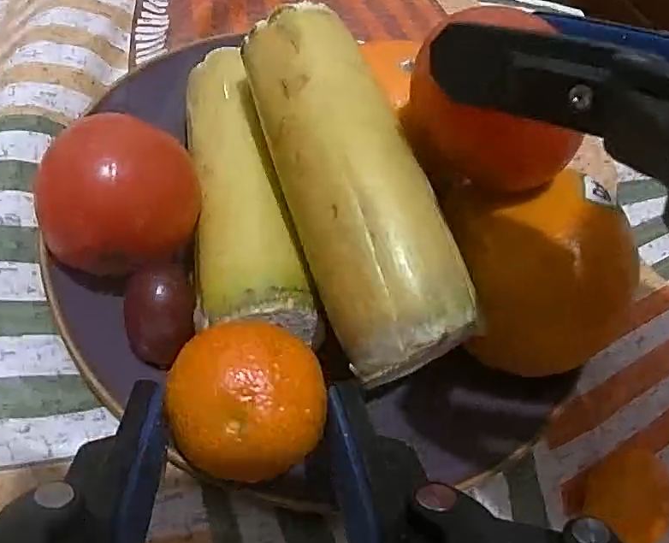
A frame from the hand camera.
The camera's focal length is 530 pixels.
measured depth of the surface at 665,258 = 236 mm.
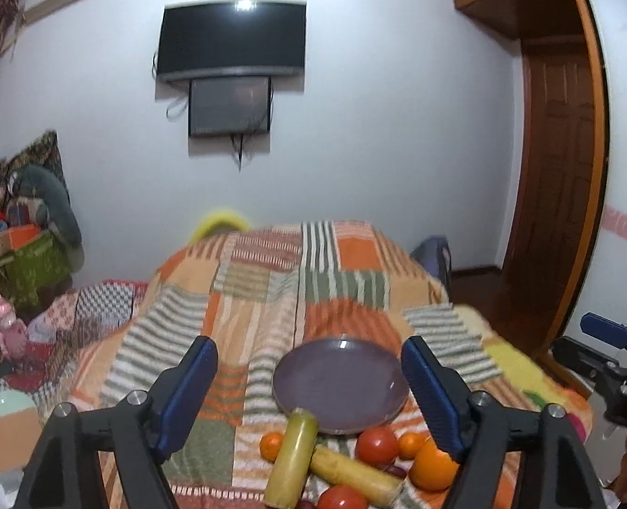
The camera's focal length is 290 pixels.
measured depth of the surface at 429,71 = 1387 mm.
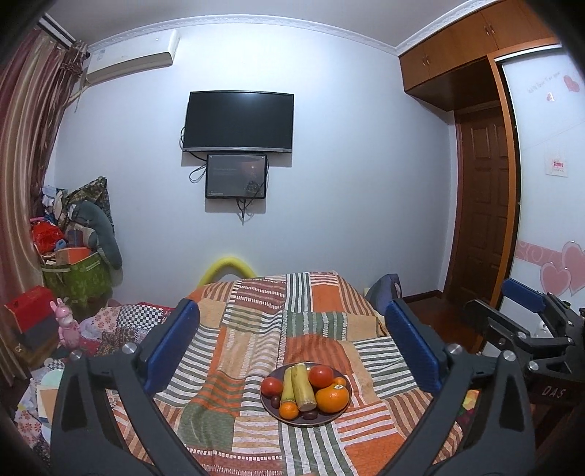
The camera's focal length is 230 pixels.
measured depth of the surface at 305,163 = 1512 mm.
